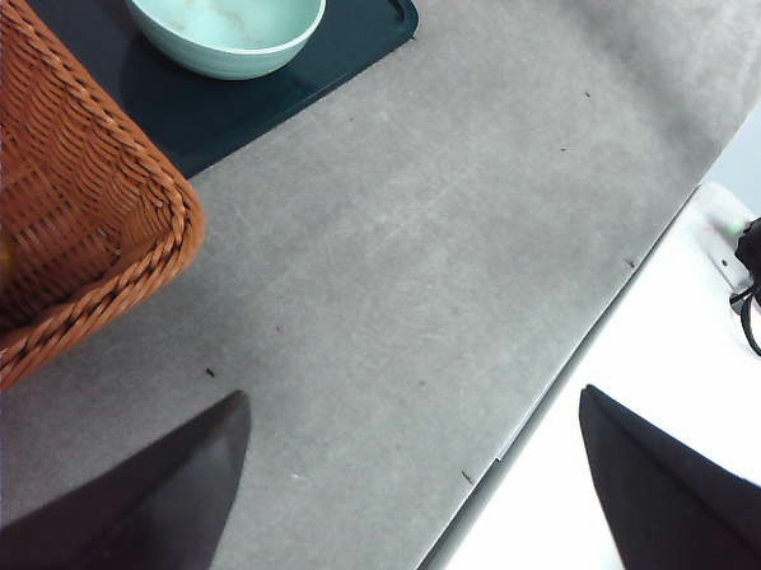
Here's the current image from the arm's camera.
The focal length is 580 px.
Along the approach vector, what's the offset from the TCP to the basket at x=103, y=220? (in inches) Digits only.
7.4
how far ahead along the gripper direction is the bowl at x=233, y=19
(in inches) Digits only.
12.9
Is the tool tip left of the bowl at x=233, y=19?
No
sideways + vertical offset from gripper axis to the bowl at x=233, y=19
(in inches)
5.0 left and 3.5 up
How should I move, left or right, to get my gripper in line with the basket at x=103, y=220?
left
